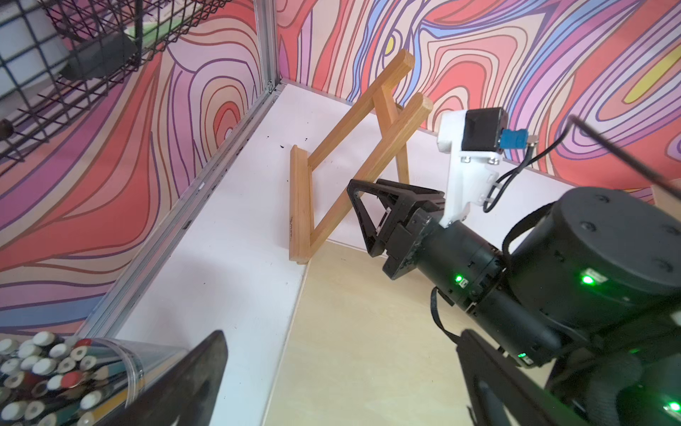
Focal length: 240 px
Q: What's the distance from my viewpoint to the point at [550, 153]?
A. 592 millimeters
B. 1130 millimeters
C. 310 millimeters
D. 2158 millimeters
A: A
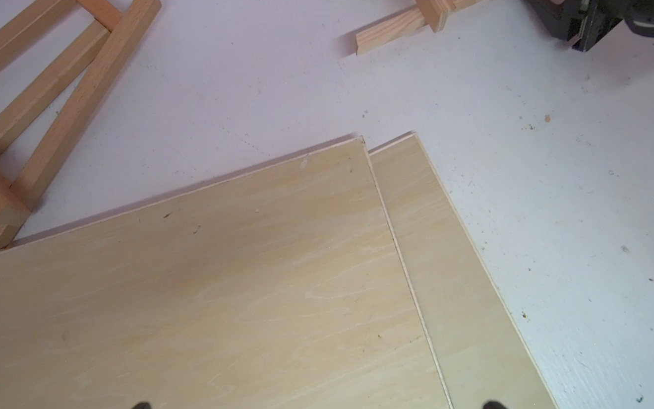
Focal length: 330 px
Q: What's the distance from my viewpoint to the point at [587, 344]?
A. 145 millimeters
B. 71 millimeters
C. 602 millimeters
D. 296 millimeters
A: D
